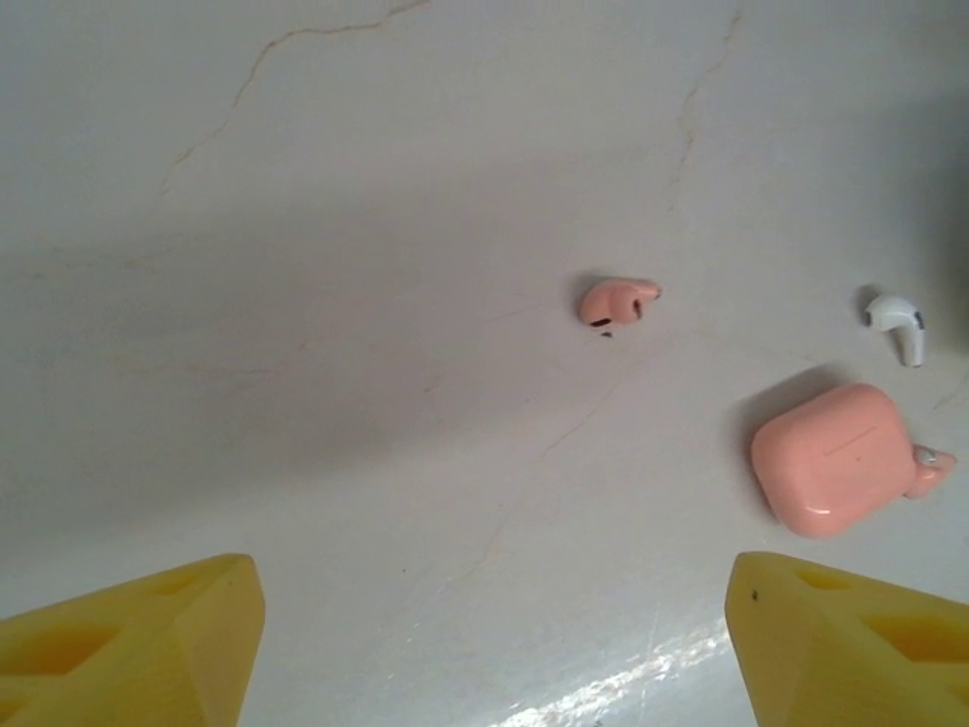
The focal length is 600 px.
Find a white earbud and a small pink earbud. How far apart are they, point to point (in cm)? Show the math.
White earbud: pixel (897, 323), depth ≈ 23.5 cm
Small pink earbud: pixel (616, 302), depth ≈ 19.8 cm
Difference across the image ≈ 12.0 cm
Depth difference = 23.5 − 19.8 = 3.7 cm
Distance = √(difference across the image² + depth difference²) = √(12.0² + 3.7²) = 12.6 cm
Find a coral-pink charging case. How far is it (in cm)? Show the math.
Pixel: (839, 456)
Edge pixels: (764, 494), (905, 428)
Apparent size = √((905 − 764)² + (494 − 428)²) = 156 px
Real size ≈ 5.8 cm
Distance = focal length × real size ÷ apparent size = 600 × 5.8 ÷ 156 = 22.3 cm
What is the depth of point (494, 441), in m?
0.198
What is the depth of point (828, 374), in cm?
23.3
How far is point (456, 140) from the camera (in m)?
0.211
